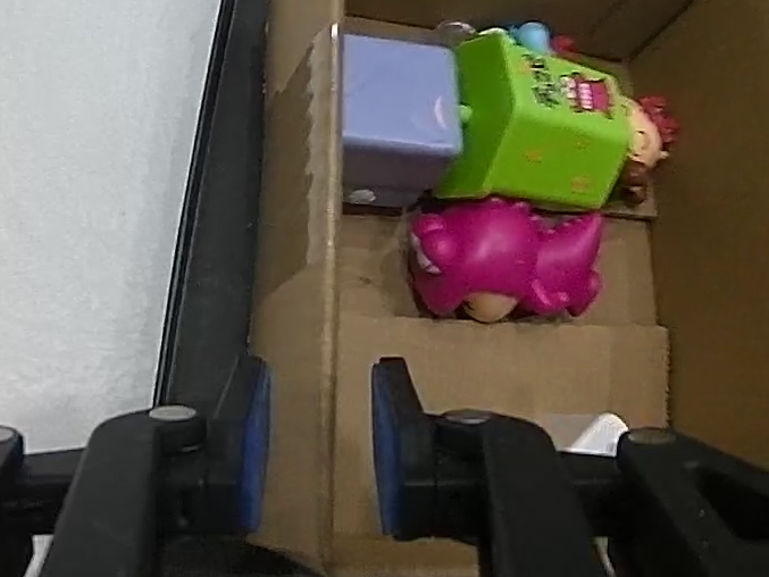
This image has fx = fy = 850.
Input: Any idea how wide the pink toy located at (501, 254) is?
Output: 4 cm
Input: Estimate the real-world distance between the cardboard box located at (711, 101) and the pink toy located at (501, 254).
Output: 10 cm
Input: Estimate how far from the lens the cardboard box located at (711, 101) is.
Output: 27 cm
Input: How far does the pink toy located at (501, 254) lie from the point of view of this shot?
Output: 25 cm
